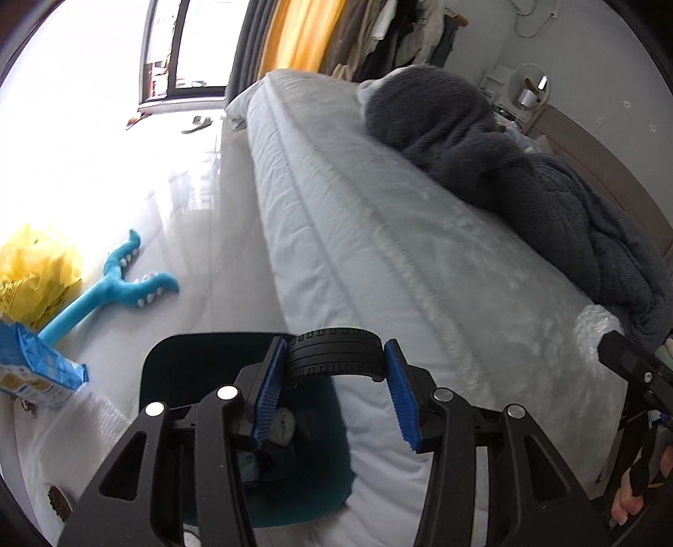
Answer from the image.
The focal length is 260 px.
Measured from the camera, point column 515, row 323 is 17.4 centimetres away.
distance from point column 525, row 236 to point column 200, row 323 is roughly 68.7 centimetres
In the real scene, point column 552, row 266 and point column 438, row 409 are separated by 42.6 centimetres, point to point.
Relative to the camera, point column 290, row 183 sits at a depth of 37.0 centimetres.
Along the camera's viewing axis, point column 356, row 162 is 30.1 centimetres out.
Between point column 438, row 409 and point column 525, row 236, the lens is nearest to point column 438, row 409.
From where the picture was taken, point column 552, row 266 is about 32.5 centimetres away.
